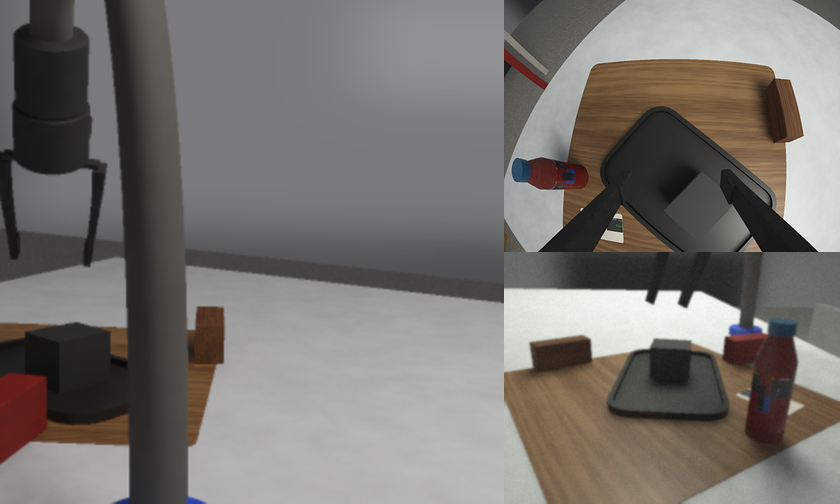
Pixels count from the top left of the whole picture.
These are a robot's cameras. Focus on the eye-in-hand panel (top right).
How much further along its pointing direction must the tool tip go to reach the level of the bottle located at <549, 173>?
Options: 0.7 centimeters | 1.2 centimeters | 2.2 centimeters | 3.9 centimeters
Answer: 3.9 centimeters
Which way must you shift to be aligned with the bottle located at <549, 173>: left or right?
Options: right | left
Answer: left
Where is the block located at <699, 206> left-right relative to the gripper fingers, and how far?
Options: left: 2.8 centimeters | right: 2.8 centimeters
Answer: right: 2.8 centimeters
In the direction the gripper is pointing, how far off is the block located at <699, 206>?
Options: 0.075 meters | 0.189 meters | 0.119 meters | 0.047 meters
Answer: 0.047 meters
